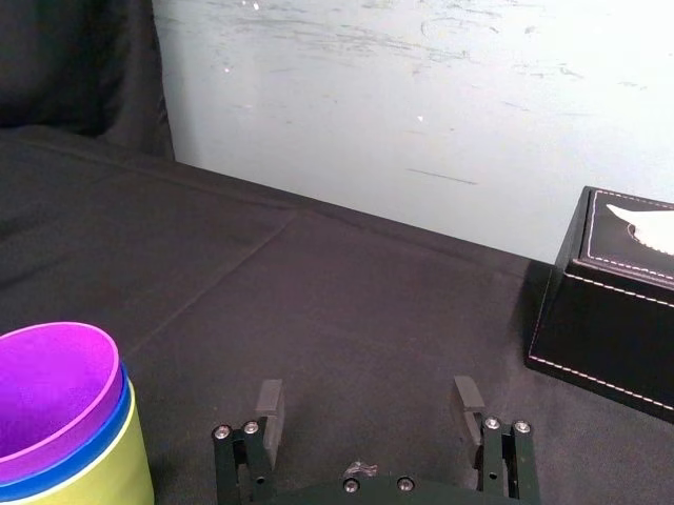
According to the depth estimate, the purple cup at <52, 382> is 18.4 cm from the camera.
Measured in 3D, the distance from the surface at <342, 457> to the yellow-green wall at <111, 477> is 12.5 cm.
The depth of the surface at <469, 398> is 16.3 cm.
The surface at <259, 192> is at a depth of 51.7 cm.
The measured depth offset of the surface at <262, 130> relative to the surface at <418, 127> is 15.7 cm.
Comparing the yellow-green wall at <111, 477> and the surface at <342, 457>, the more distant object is the surface at <342, 457>.
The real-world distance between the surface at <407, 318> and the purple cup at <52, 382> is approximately 24.0 cm.
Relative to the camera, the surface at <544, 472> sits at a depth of 23.5 cm.
